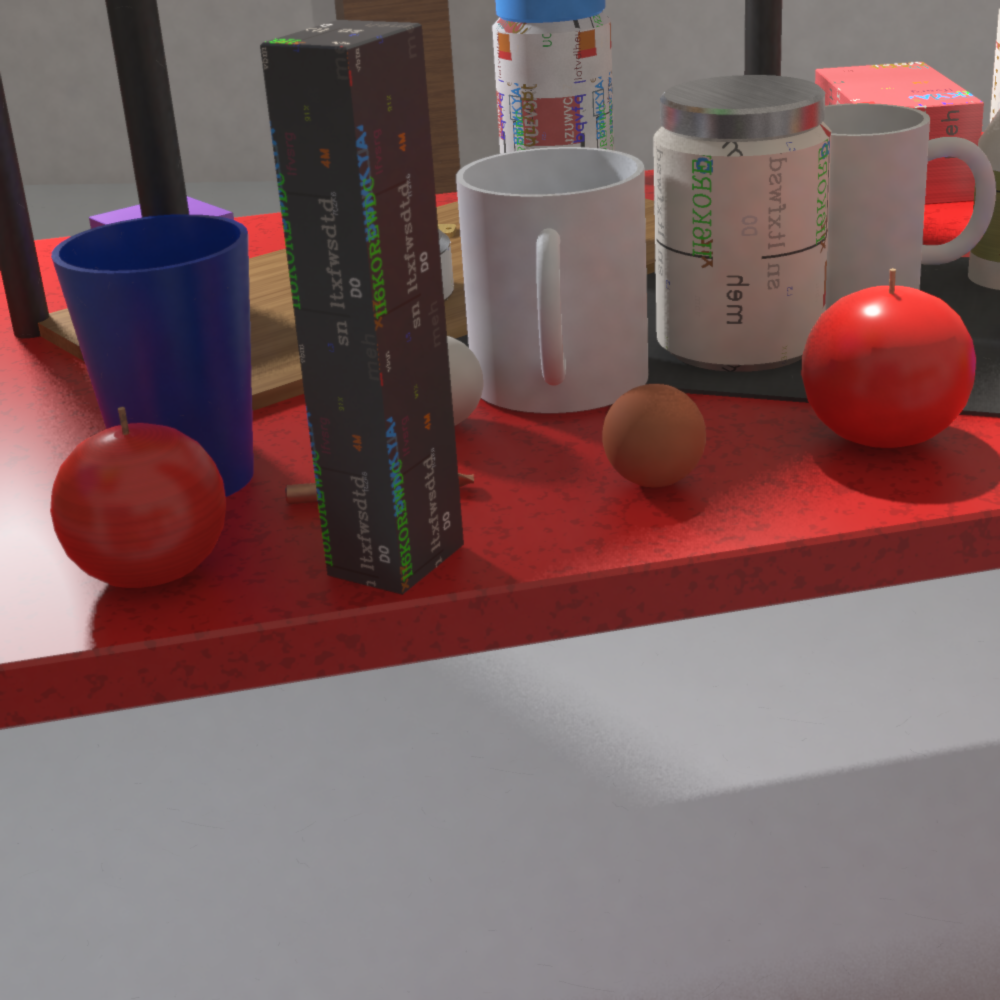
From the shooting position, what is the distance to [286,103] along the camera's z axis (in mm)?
511

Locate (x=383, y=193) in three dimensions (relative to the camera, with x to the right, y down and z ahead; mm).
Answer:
(-39, -103, 521)

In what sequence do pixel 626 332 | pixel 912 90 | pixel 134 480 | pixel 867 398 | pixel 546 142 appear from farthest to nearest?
pixel 912 90
pixel 546 142
pixel 626 332
pixel 867 398
pixel 134 480

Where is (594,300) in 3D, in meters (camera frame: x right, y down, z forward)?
(0.043, -0.090, 0.697)

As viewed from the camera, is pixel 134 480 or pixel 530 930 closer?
pixel 134 480

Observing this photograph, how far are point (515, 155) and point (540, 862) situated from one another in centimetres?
89.2

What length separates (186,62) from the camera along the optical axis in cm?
373.7

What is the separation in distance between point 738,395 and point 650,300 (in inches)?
5.48

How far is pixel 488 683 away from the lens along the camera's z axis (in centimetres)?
175.7

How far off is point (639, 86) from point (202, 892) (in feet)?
8.42

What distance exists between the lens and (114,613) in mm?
580

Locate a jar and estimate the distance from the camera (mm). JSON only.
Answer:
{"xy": [741, 220], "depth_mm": 709}

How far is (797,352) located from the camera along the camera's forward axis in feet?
2.44

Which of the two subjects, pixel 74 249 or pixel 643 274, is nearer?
pixel 74 249

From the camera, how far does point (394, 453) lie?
55.5cm

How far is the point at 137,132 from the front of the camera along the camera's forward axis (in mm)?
661

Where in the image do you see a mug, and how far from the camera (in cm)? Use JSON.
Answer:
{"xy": [552, 256], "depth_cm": 65.8}

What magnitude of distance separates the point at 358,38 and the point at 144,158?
19.6 centimetres

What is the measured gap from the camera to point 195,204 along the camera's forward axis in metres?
0.85
